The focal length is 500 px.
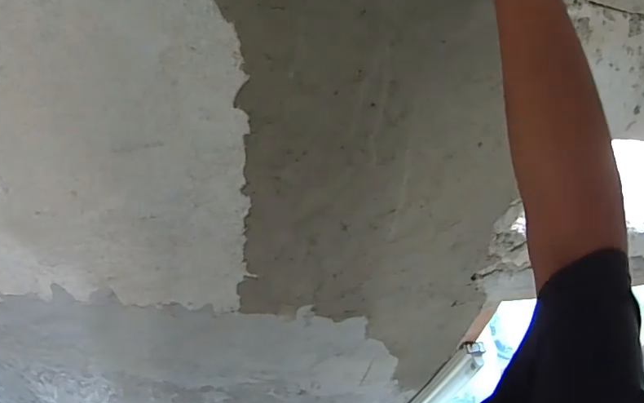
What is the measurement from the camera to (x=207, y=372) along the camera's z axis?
1011mm

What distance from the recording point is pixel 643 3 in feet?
1.670

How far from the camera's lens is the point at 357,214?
705 mm

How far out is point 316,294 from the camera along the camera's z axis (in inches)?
32.71

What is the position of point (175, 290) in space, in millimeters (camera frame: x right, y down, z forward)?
(-238, 153, 805)

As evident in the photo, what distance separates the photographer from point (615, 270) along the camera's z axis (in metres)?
0.267

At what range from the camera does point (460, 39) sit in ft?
1.707

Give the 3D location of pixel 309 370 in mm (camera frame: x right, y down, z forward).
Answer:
(-19, 361, 1031)

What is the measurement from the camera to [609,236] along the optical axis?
0.296 meters

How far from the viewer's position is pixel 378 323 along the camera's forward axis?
913 mm

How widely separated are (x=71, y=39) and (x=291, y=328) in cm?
62.6

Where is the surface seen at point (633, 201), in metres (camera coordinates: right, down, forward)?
(0.671, 0.028, 0.932)

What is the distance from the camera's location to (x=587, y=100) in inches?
11.75
